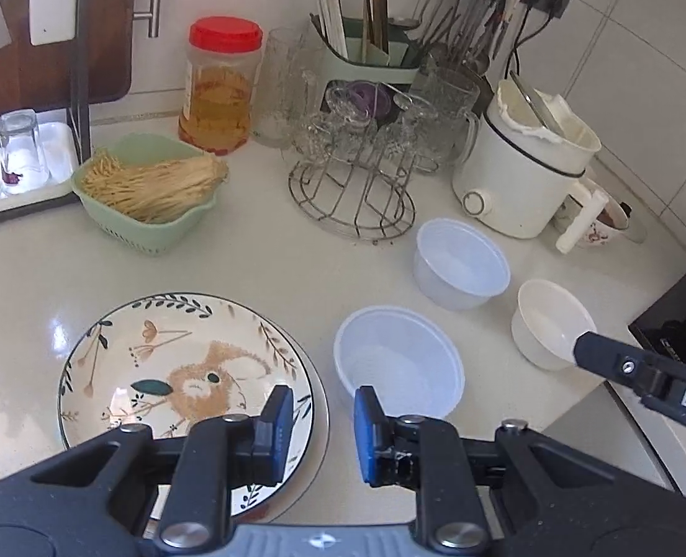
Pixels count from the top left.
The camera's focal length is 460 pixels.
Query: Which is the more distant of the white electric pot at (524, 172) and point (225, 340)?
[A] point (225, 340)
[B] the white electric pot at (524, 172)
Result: B
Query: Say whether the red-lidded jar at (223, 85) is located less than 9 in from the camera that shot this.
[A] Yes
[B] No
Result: B
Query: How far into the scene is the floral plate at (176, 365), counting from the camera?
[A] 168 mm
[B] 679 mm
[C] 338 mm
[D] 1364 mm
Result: C
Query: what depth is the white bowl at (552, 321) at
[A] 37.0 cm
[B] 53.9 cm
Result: B
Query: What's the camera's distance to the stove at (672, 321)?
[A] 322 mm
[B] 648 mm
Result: B
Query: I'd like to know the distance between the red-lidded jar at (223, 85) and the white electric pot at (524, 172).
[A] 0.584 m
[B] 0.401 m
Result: B
